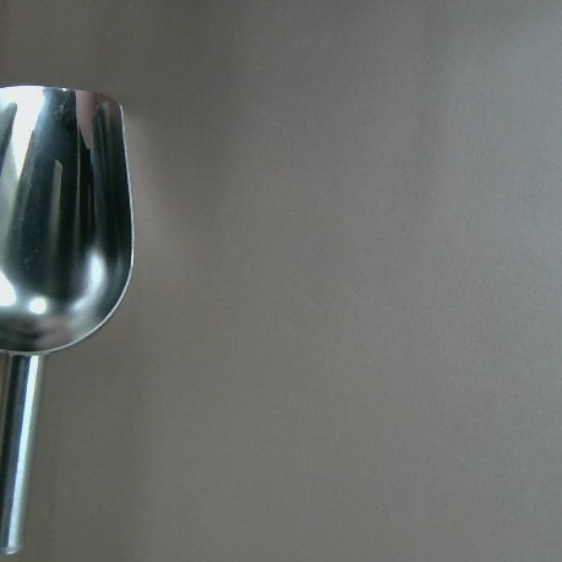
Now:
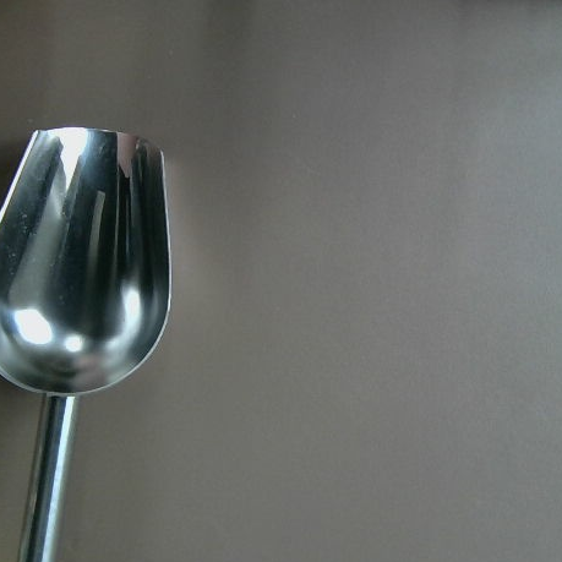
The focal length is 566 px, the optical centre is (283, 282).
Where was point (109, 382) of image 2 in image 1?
[73, 340]
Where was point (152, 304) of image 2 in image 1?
[116, 264]
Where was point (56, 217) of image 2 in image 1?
[16, 178]
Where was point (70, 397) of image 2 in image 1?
[34, 356]
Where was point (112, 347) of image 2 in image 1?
[77, 308]
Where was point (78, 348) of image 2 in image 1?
[43, 310]
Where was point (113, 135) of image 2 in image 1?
[72, 94]
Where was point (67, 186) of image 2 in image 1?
[26, 147]
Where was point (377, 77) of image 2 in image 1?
[343, 27]
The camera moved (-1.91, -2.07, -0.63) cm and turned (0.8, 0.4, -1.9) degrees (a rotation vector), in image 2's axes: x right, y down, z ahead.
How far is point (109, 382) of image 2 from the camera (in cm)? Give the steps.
Same point in image 1: (73, 340)
Lens distortion: small
Corrected for the turn = (73, 340) rotated by (-0.8, -0.4, 1.9) degrees = (66, 341)
Disparity in x = 66 - 109 = -43 px
Pixels from centre = 66 - 283 = -217 px
Depth = (focal length * move right - pixels from centre * move ahead) / disparity = (566 * (-1.91) - (-217) * (-0.63)) / (-43) = (-1081.06 - 136.71) / (-43) = -1217.77 / (-43) = 28.3 cm
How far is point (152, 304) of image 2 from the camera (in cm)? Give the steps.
Same point in image 1: (116, 264)
Lens distortion: small
Corrected for the turn = (116, 264) rotated by (-0.8, -0.4, 1.9) degrees = (112, 266)
Disparity in x = 112 - 152 = -40 px
Pixels from centre = 112 - 283 = -171 px
Depth = (focal length * move right - pixels from centre * move ahead) / disparity = (566 * (-1.91) - (-171) * (-0.63)) / (-40) = (-1081.06 - 107.73) / (-40) = -1188.79 / (-40) = 29.7 cm
